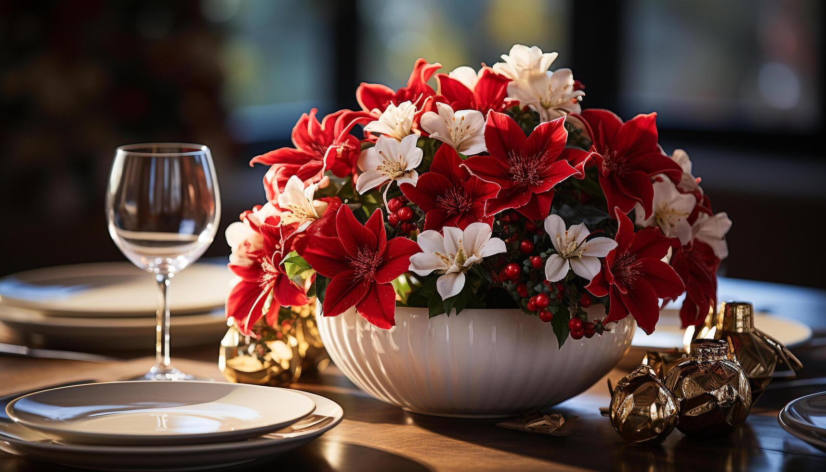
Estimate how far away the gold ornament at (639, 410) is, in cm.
162.8
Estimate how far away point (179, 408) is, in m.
1.632
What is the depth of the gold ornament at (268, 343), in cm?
181.2
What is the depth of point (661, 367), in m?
1.740
